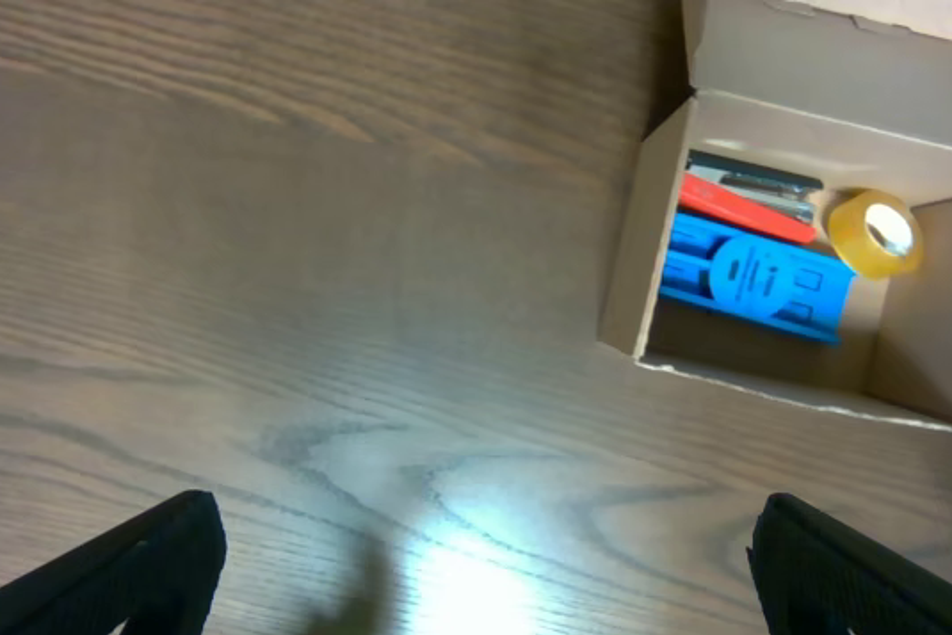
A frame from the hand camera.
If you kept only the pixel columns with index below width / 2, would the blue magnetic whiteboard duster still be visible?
no
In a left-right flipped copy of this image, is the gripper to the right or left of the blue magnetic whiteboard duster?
right
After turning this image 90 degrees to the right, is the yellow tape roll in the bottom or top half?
bottom
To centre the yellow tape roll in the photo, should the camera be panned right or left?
right
